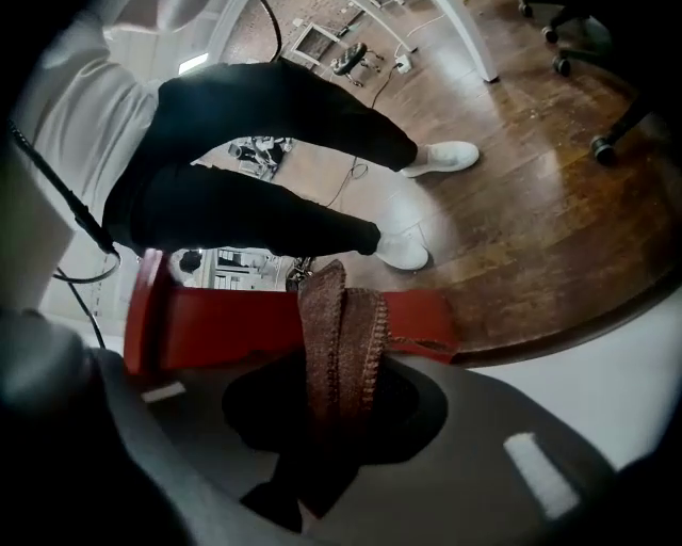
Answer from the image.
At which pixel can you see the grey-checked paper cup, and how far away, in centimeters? I can't see the grey-checked paper cup here.
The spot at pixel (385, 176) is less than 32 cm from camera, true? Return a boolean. False
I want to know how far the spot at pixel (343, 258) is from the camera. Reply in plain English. The camera is separated from the spot at pixel (343, 258) by 76.1 cm.
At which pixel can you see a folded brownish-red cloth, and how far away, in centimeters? (341, 341), 8.0 cm
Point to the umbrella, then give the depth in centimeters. I don't see any umbrella in this image.
